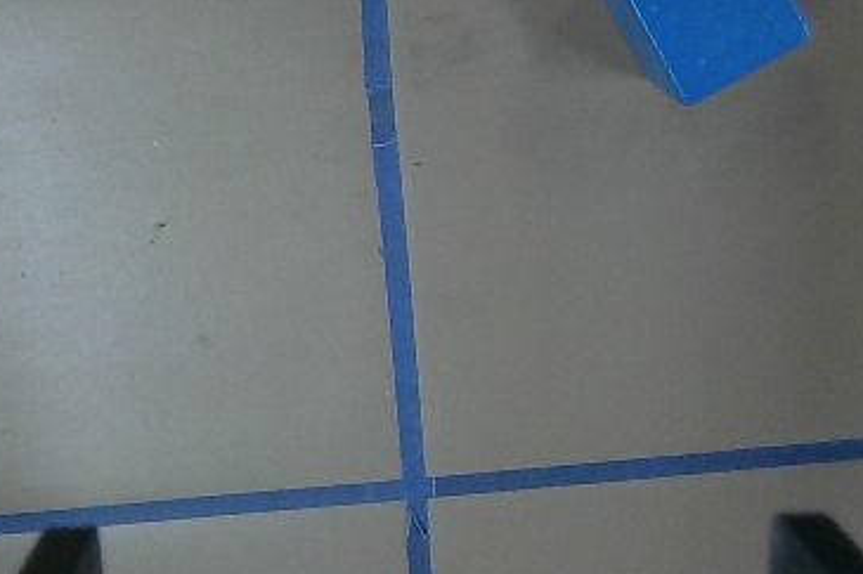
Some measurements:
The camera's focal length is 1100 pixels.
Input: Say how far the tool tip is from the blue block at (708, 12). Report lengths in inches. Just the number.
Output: 10.3
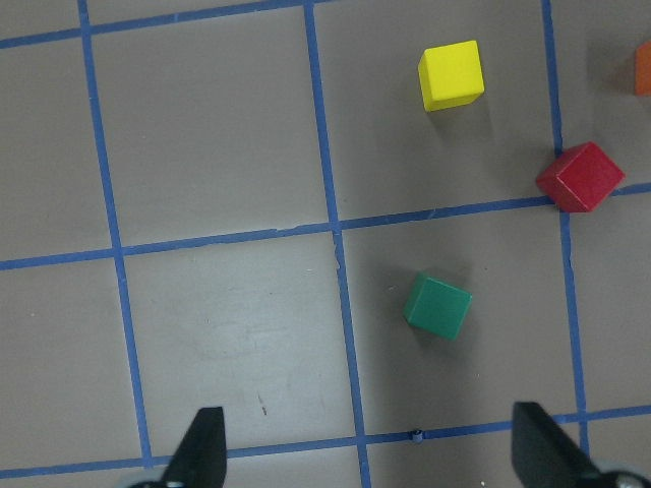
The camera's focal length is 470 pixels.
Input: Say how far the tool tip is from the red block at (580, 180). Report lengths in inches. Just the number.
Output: 15.1
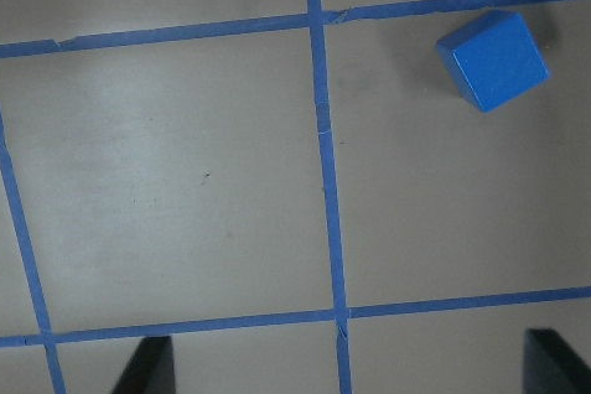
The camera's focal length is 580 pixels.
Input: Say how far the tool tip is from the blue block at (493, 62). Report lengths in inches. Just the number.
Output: 10.2
